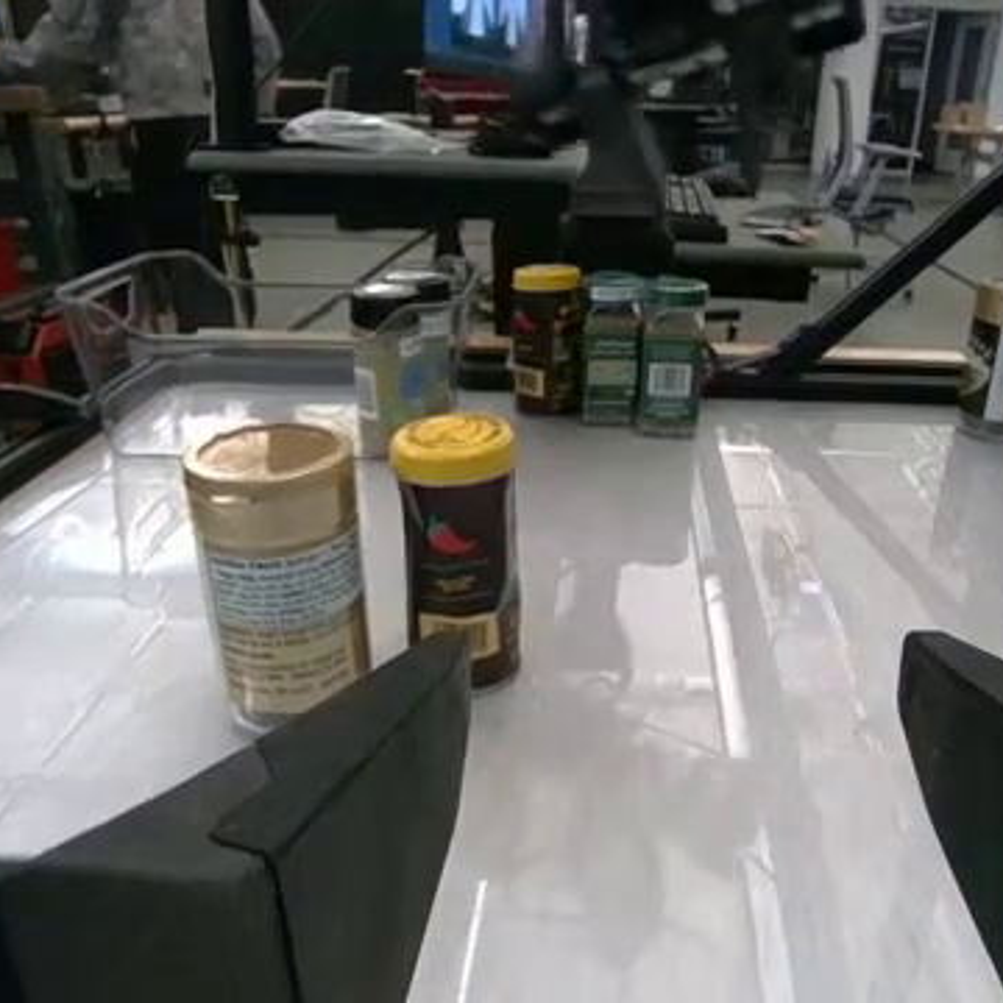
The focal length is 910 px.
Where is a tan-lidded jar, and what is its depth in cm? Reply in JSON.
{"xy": [274, 572], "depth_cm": 31.3}
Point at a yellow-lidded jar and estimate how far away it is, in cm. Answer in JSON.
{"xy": [455, 544], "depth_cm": 34.8}
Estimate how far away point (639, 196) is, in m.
0.667
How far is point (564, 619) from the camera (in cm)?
43.6
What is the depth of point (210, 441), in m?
0.325
